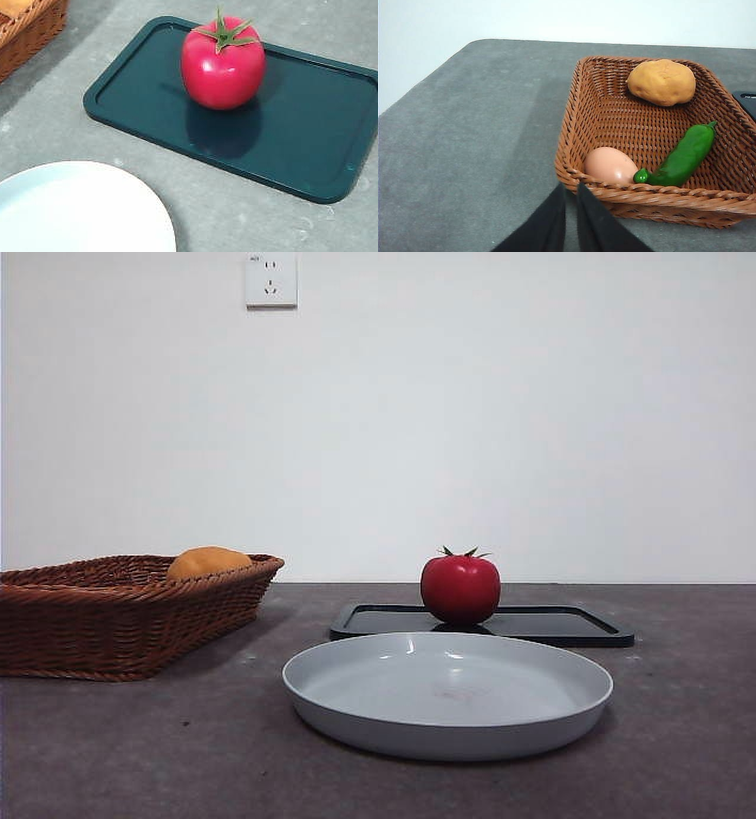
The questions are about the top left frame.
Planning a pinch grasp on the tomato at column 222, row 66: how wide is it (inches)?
2.9in

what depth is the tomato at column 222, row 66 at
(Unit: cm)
40.5cm

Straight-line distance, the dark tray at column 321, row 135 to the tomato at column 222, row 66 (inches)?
4.3in

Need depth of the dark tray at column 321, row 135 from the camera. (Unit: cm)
43.1cm

